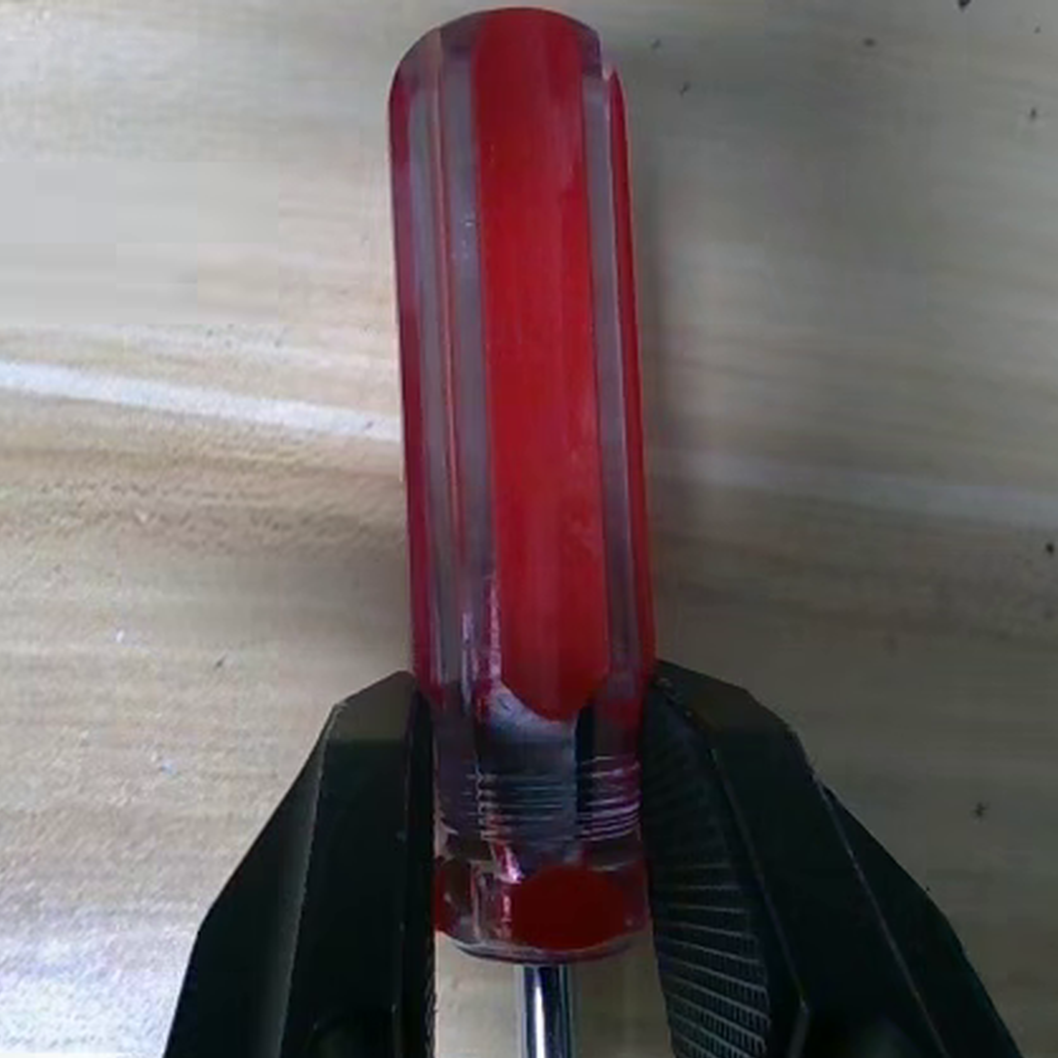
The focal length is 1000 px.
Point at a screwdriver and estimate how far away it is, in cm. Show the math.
Pixel: (527, 517)
Edges: (414, 617), (651, 606)
Size in the image = √((651 − 414)² + (617 − 606)²) = 237 px
Physical size ≈ 2.3 cm
Distance = focal length × physical size ÷ size in the image = 1000 × 2.3 ÷ 237 = 9.7 cm
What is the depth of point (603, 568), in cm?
9.1
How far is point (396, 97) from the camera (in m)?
0.099
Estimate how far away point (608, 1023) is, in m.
0.102
